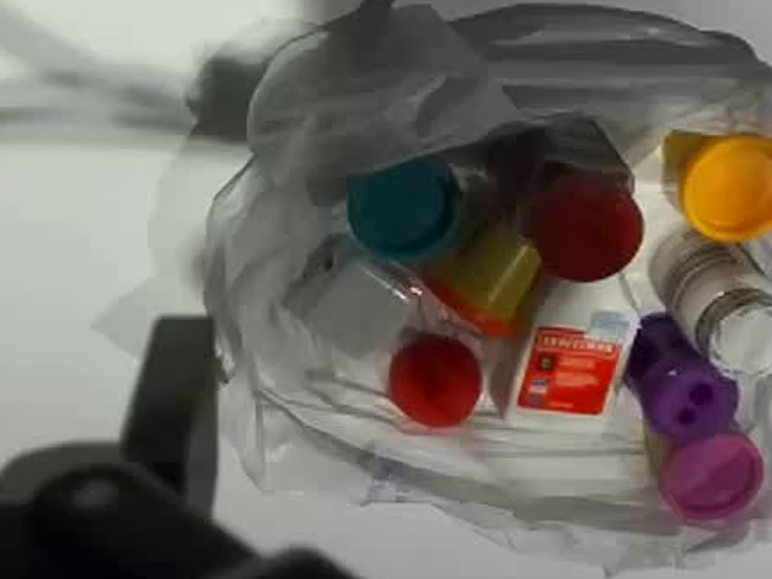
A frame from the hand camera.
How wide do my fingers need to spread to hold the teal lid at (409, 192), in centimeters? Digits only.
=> 5.0
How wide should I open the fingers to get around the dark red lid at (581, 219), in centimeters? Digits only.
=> 4.6
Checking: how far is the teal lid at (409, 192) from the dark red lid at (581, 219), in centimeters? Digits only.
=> 7.6
